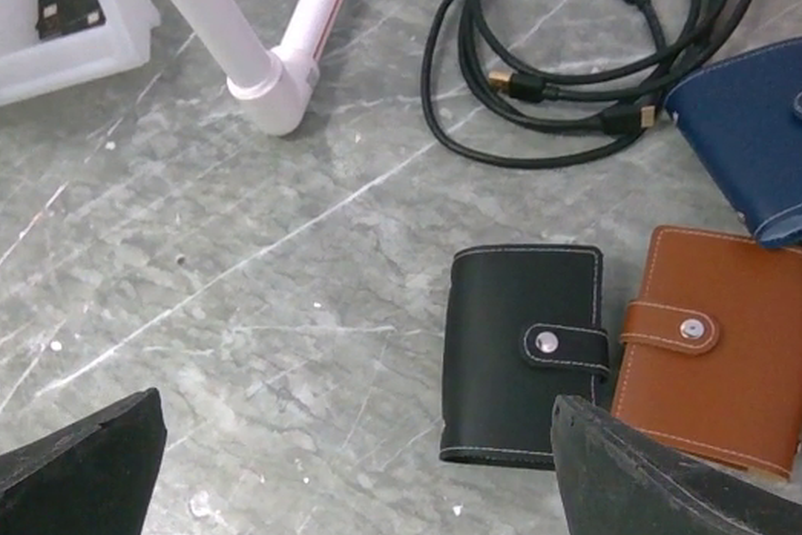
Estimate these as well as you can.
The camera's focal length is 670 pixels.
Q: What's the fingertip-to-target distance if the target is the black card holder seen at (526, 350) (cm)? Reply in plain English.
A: Looks like 16.7 centimetres.
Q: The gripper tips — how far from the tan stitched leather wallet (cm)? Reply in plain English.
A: 21.9 centimetres, roughly.
